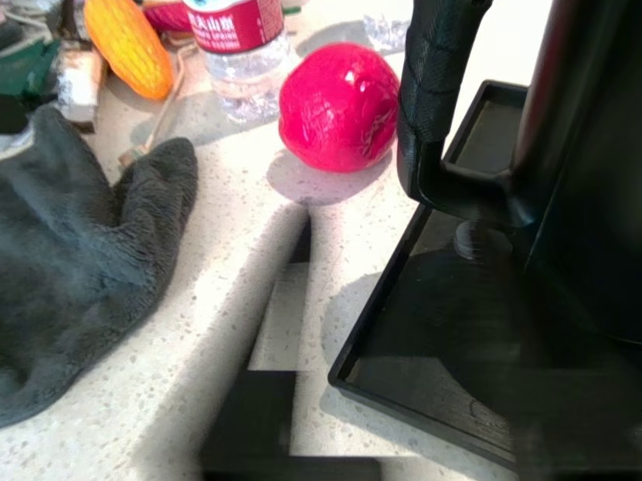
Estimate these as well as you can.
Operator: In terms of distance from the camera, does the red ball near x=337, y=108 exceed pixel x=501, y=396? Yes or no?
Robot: yes
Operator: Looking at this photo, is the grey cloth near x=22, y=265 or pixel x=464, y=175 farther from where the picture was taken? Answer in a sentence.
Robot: The grey cloth near x=22, y=265 is more distant.
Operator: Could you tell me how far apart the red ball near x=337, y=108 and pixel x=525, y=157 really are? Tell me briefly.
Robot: roughly 11.7 centimetres
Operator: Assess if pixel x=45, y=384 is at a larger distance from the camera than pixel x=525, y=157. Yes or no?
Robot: yes
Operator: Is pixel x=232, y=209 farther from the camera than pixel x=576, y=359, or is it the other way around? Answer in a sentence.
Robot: It would be pixel x=232, y=209.
